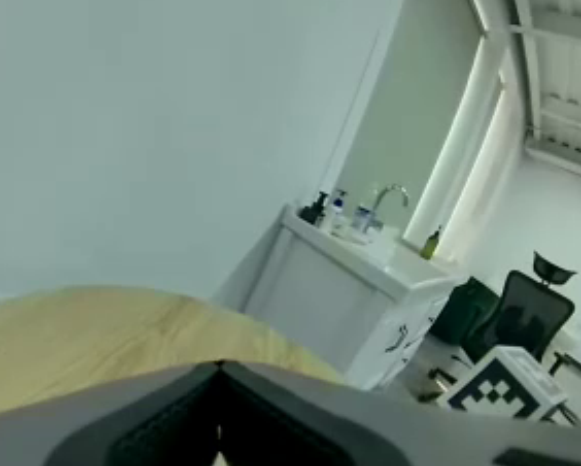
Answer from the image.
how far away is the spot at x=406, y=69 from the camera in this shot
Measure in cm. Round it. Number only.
147
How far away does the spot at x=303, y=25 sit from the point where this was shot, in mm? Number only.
824
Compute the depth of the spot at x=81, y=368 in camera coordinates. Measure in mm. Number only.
278
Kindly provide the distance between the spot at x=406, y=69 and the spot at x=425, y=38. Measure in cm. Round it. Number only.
26
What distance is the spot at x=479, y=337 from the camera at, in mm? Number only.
1926
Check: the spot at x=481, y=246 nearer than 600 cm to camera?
Yes.
